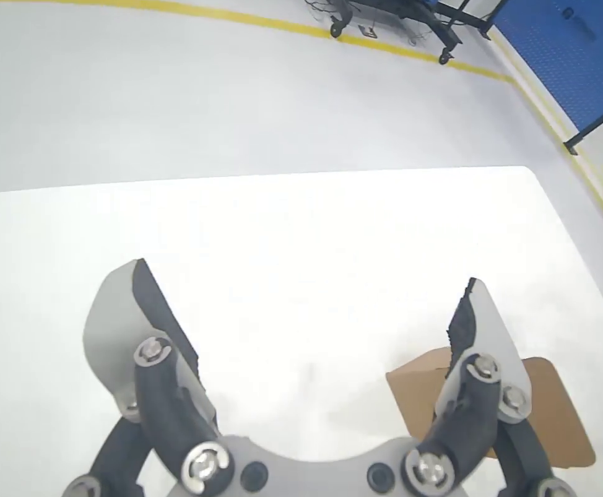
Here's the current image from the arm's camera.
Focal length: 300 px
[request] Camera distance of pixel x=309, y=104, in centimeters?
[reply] Somewhere near 147.9 centimeters.
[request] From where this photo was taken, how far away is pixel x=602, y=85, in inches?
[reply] Approximately 85.9 inches.
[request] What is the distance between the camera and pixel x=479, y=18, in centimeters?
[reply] About 292.7 centimeters.
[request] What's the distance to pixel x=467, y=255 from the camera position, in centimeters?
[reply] Roughly 45.9 centimeters.
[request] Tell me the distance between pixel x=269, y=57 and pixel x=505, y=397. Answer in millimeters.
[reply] Straight line: 1796 millimeters.
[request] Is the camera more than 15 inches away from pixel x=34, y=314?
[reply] Nope.
